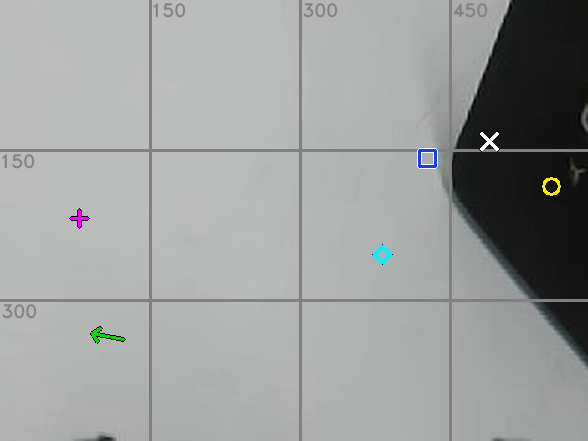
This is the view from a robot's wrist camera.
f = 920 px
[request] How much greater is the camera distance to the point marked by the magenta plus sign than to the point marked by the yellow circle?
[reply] 6.7 cm
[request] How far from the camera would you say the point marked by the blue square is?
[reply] 52.3 cm
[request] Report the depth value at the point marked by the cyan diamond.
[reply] 47.5 cm
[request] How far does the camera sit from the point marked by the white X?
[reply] 46.0 cm
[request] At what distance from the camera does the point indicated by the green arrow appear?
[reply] 43.8 cm
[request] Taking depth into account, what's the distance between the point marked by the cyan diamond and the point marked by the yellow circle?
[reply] 9.4 cm
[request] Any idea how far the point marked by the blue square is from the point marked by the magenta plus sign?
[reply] 19.5 cm
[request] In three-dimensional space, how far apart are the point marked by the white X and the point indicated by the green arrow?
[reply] 21.5 cm
